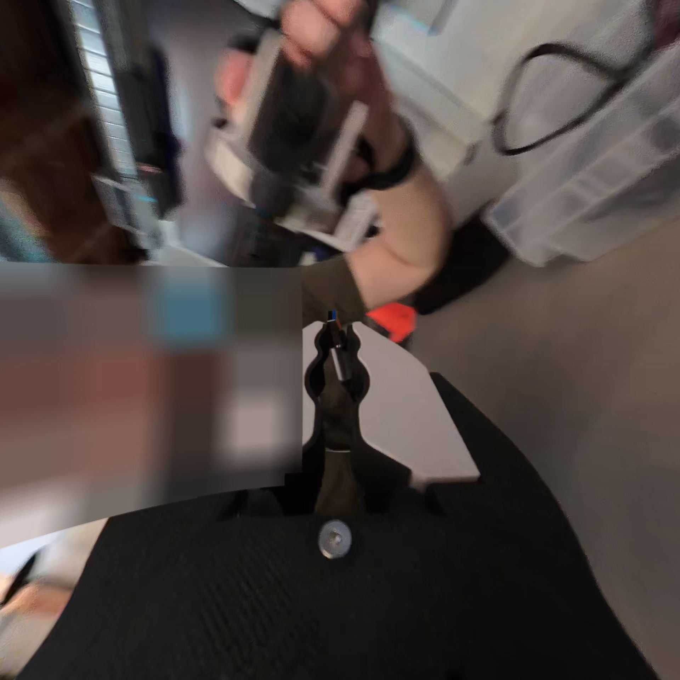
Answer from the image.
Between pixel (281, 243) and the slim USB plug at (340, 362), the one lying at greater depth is pixel (281, 243).
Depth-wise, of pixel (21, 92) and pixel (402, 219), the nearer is pixel (402, 219).
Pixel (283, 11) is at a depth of 14.4 cm.
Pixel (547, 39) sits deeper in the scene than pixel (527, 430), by 160.0 cm.
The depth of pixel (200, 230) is 207.7 cm.
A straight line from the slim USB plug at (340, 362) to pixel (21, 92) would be 385.8 cm long.
